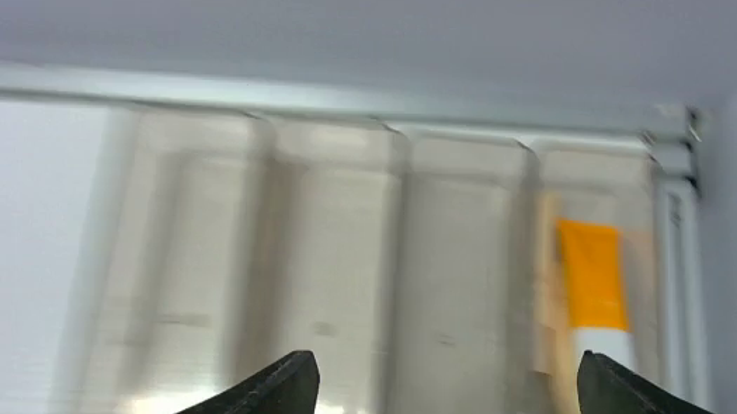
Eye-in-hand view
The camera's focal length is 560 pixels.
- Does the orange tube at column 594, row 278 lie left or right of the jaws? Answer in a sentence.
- The side of the gripper that the orange tube at column 594, row 278 is on is the right.
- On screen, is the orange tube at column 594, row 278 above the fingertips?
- Yes.
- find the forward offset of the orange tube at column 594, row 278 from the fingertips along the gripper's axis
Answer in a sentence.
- Along the gripper's pointing direction, the orange tube at column 594, row 278 lies ahead of the fingertips by 5.9 inches.
